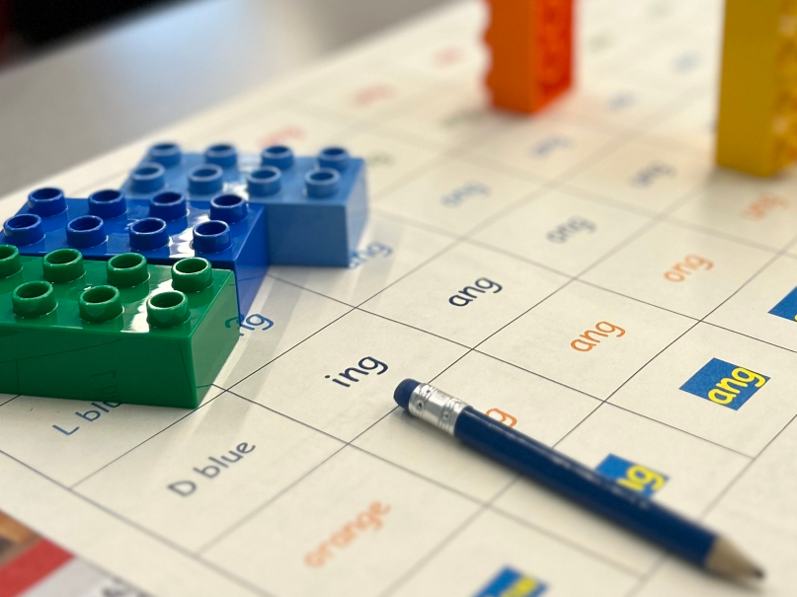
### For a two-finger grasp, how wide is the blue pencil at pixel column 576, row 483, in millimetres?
7 mm

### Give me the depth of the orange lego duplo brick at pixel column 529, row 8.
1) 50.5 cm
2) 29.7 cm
1) 50.5 cm

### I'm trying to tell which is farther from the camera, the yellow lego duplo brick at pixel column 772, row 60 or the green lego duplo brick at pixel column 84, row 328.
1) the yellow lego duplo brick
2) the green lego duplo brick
1) the yellow lego duplo brick

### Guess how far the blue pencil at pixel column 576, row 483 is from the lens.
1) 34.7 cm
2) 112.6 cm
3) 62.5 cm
1) 34.7 cm

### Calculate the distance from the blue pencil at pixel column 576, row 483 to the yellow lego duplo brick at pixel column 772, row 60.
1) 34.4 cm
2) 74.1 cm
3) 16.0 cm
3) 16.0 cm

